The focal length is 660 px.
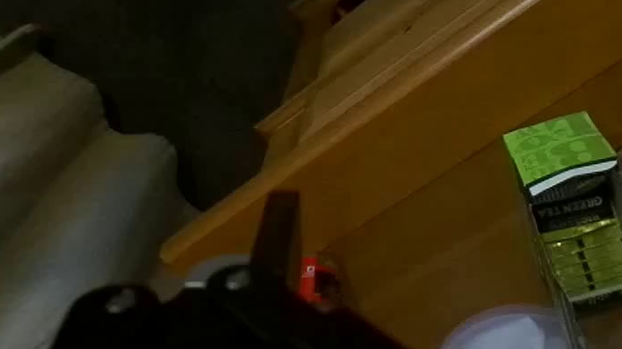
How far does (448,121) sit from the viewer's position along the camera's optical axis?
21.53 inches

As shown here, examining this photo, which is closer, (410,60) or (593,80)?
(593,80)

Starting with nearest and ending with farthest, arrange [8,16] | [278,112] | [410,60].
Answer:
[410,60], [278,112], [8,16]

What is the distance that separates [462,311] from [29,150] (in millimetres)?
998

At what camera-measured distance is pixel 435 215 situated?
59.8 centimetres

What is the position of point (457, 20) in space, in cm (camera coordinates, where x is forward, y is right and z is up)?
(58.9, 13.4, 14.2)

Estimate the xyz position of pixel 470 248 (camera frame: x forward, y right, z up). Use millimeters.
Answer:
(611, 149, -69)

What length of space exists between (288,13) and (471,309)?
2.957 feet

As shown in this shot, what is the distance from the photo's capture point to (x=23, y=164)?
131.9cm

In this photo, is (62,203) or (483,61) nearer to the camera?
(483,61)

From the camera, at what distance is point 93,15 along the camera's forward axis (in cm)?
143.8

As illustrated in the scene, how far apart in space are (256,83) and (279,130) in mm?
681

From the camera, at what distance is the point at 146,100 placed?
5.007 feet

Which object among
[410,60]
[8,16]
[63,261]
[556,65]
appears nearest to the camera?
[556,65]

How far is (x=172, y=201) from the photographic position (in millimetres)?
1526

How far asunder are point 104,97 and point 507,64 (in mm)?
1203

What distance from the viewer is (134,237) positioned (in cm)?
133.4

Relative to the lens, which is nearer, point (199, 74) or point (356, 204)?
point (356, 204)

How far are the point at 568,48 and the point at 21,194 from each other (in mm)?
1102

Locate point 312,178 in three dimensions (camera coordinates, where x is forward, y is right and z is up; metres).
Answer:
(0.593, 0.002, -0.004)

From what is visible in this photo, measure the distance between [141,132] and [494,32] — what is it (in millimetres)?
1208

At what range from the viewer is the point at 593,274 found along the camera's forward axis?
52.6cm

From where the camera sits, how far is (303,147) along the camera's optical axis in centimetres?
60.0
